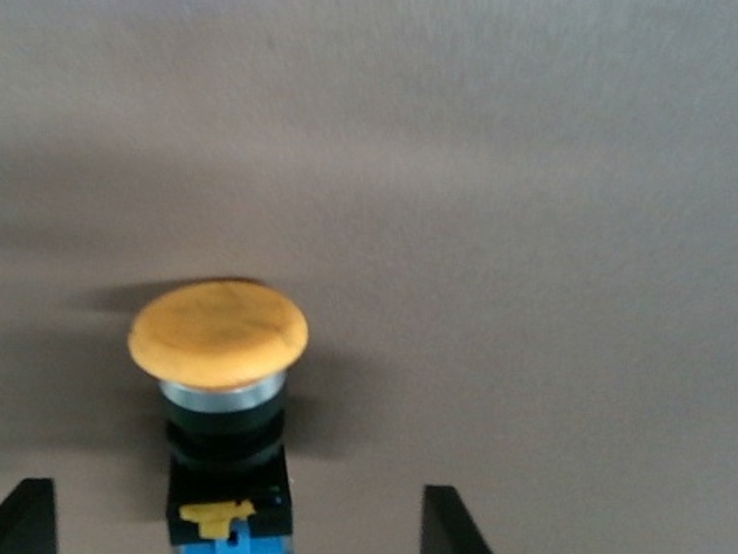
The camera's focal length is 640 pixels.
* **TCP correction for the button seen at column 222, row 372:** left: 0.0 inches, then up: 1.8 inches
